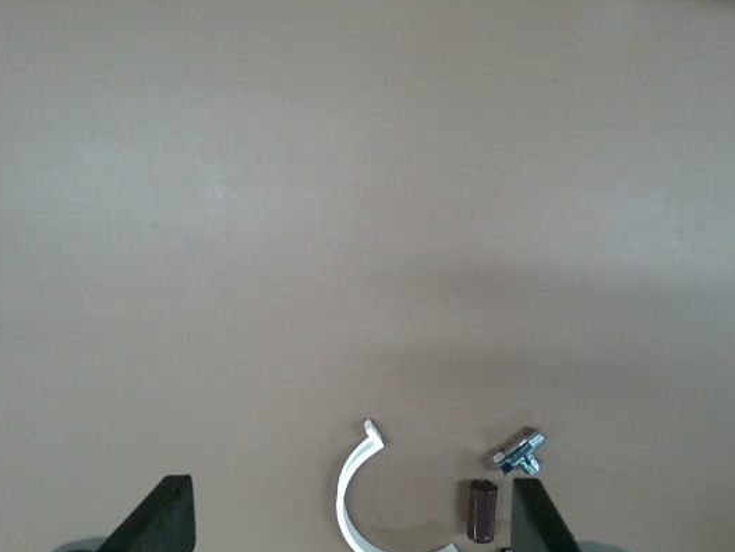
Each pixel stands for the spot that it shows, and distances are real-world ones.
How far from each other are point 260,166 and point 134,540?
0.471 meters

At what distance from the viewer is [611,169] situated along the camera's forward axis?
56.1 centimetres

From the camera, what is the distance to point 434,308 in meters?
0.567

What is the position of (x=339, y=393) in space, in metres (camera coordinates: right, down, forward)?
(-0.029, 0.126, 0.572)

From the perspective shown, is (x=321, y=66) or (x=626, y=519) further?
(x=626, y=519)

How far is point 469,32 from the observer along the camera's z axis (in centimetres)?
54.8

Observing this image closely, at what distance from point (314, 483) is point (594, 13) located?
0.570 meters

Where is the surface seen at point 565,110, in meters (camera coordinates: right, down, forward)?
(0.203, -0.169, 0.555)

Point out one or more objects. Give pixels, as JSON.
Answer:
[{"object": "white half-ring", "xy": [345, 522]}]

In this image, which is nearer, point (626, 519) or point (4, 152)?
point (4, 152)

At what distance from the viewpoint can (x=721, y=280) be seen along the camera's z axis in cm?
57.3

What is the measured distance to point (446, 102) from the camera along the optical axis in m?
0.552

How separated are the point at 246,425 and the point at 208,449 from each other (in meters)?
0.048

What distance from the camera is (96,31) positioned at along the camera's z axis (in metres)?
0.539

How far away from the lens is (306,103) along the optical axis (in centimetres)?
54.9

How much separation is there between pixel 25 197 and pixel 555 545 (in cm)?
59.4

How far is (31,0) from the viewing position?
536mm
